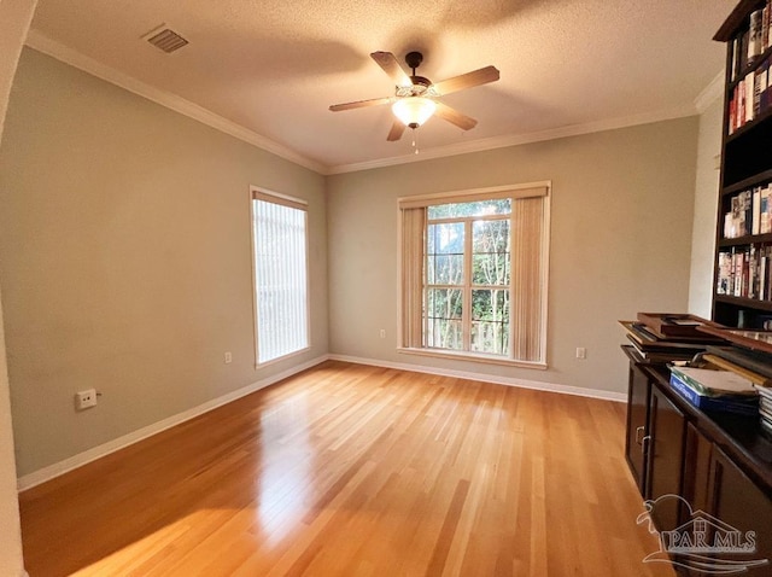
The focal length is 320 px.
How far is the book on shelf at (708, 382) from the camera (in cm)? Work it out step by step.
Opposite edges: (671, 376), (752, 383)
Physical size ≈ 31.6 cm
Size in the image = √((752 − 671)² + (383 − 376)²) = 81 px
Distance = focal length × physical size ÷ size in the image = 320 × 31.6 ÷ 81 = 124.8 cm
